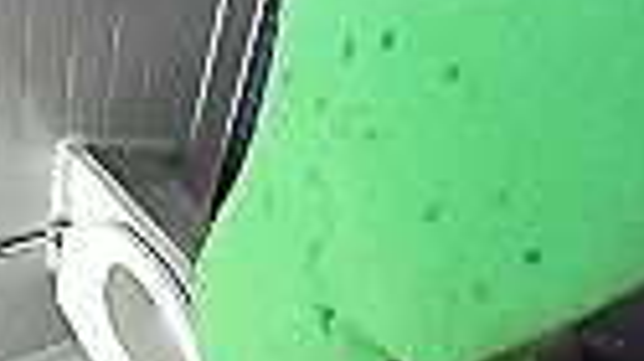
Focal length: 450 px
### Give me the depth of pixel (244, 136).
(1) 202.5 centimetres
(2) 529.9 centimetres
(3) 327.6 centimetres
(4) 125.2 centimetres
(4)

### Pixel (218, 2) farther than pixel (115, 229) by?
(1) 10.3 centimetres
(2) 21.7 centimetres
(2)

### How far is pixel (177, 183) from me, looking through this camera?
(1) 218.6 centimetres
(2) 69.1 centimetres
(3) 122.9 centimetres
(3)

